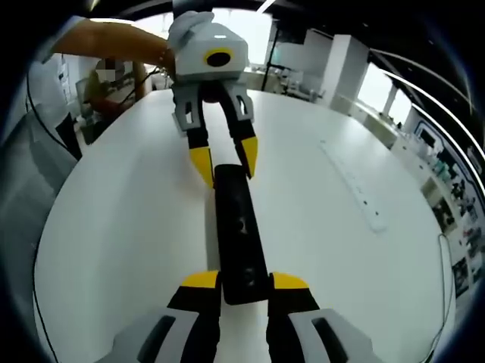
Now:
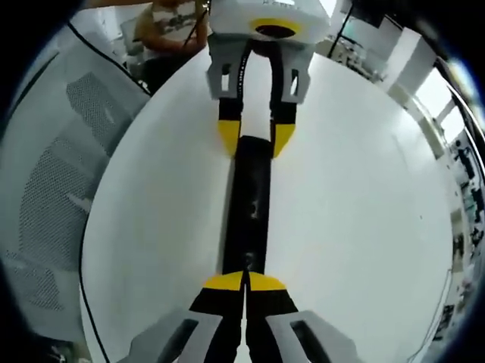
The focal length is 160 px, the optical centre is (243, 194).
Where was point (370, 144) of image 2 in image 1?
[265, 151]
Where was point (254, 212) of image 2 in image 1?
moved
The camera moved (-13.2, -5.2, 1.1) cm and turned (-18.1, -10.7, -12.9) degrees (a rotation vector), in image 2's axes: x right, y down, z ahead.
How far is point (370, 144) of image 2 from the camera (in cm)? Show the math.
Match in image 1: (265, 151)
Lens distortion: too large to triangulate
Estimated depth: about 22.9 cm
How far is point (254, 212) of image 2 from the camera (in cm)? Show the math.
Match in image 1: it moved, so can't triangulate
Estimated depth: about 14.2 cm
